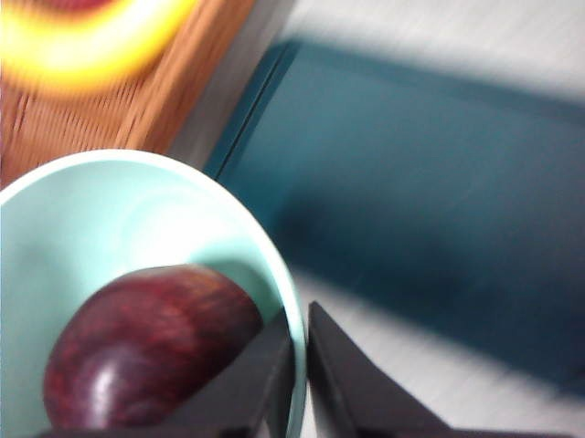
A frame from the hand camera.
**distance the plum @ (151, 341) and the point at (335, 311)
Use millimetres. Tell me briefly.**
Close to 151 mm.

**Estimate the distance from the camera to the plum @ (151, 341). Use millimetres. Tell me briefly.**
The depth is 104 mm.

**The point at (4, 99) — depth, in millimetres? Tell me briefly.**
326 mm.

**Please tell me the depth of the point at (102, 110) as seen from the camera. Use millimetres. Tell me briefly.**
Roughly 327 mm from the viewpoint.

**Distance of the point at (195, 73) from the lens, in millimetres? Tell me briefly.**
Estimated at 292 mm.

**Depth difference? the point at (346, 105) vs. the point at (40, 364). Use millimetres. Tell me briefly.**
It's 132 mm farther away.

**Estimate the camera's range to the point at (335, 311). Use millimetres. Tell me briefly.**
Depth: 241 mm.

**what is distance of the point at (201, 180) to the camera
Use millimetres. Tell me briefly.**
I'd say 116 mm.

